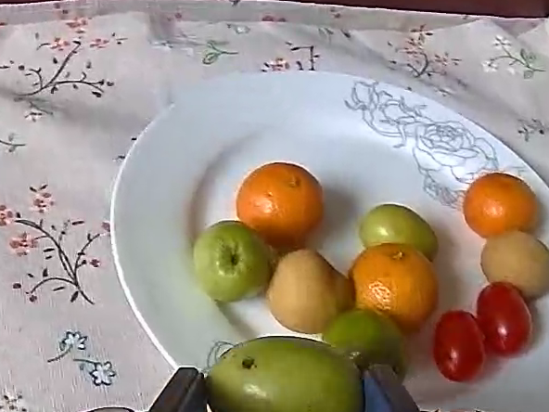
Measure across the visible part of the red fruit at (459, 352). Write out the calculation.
True size ≈ 2.6 cm
Edge pixels: (459, 310), (459, 381)
Size in pixels = 381 - 310 = 71 px
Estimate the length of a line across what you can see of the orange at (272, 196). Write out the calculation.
True size ≈ 3.2 cm
Edge pixels: (246, 176), (314, 227)
Size in pixels = √((314 - 246)² + (227 - 176)²) = 85 px
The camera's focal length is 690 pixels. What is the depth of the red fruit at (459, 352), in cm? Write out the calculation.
Distance = focal length · true size / size in pixels = 690 · 2.6 / 71 = 25.3 cm
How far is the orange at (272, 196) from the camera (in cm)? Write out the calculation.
Distance = focal length · true size / size in pixels = 690 · 3.2 / 85 = 26.0 cm
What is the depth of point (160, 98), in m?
0.318
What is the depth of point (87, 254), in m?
0.249
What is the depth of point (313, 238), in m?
0.275
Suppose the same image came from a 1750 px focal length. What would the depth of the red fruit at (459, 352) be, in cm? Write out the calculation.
Distance = focal length · true size / size in pixels = 1750 · 2.6 / 71 = 64.1 cm
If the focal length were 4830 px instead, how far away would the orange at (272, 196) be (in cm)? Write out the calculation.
Distance = focal length · true size / size in pixels = 4830 · 3.2 / 85 = 181.8 cm
